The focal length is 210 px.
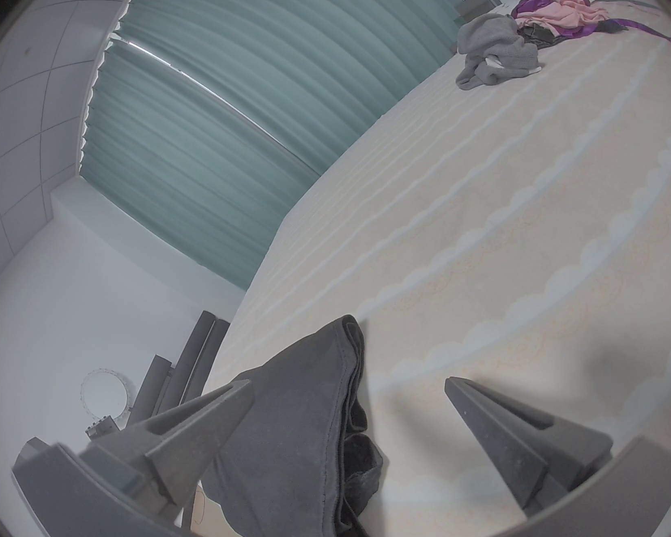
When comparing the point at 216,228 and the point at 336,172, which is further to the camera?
the point at 216,228

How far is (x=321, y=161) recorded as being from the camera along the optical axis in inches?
58.66

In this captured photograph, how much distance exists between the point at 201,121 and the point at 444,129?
179.1 cm

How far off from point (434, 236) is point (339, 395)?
0.522ft

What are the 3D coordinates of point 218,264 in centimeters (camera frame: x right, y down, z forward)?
(-131.9, -5.3, 221.5)

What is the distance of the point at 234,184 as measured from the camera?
162.9 centimetres

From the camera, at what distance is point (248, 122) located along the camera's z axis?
4.268ft

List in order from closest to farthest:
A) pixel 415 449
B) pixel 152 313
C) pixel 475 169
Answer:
pixel 415 449 < pixel 475 169 < pixel 152 313

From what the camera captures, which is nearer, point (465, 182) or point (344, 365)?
point (344, 365)

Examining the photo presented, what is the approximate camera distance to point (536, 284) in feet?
0.30

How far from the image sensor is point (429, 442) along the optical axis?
0.09 metres

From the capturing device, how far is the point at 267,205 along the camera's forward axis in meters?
1.75

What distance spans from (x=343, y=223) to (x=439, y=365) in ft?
1.05

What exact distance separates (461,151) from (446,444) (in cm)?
29.9

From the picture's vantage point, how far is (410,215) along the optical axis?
0.767 ft

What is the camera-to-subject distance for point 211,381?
55.0 centimetres

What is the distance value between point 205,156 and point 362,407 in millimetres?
1991

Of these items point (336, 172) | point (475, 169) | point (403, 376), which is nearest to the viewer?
point (403, 376)

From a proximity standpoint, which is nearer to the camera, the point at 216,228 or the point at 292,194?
the point at 292,194

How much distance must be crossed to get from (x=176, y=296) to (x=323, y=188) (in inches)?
77.31

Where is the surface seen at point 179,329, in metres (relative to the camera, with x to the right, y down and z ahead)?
(-1.691, 0.632, 1.919)

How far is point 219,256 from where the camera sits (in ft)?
7.02

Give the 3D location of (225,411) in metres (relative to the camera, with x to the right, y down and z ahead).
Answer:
(-0.044, 0.055, 0.066)
